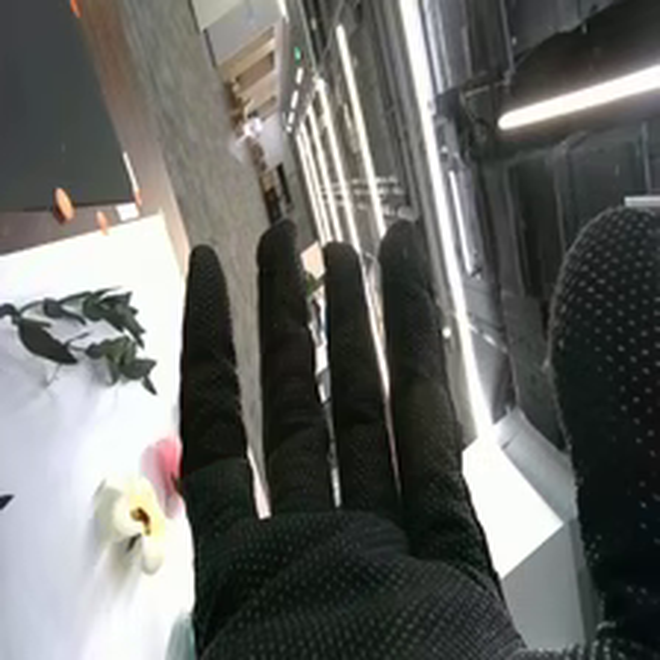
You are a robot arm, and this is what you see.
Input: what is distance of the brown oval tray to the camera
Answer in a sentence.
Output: This image doesn't seem to have a brown oval tray in it.
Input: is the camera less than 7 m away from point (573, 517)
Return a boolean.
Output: True
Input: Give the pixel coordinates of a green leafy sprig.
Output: (92, 331)
